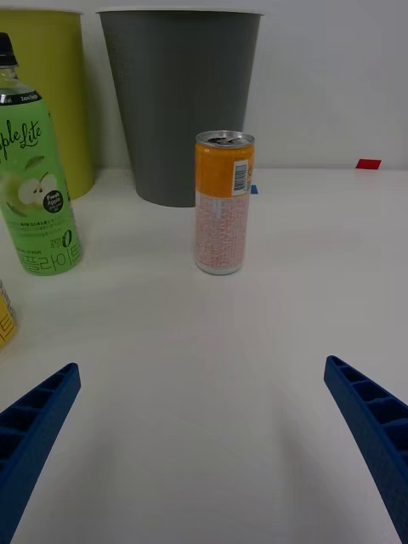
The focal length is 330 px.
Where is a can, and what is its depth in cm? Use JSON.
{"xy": [223, 167], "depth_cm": 27.8}
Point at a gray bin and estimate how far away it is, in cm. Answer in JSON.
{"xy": [167, 80], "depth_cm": 37.5}
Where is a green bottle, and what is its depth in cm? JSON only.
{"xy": [34, 199], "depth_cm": 29.5}
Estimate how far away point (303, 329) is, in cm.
28.8
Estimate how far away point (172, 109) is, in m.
0.40
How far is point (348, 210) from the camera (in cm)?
48.2
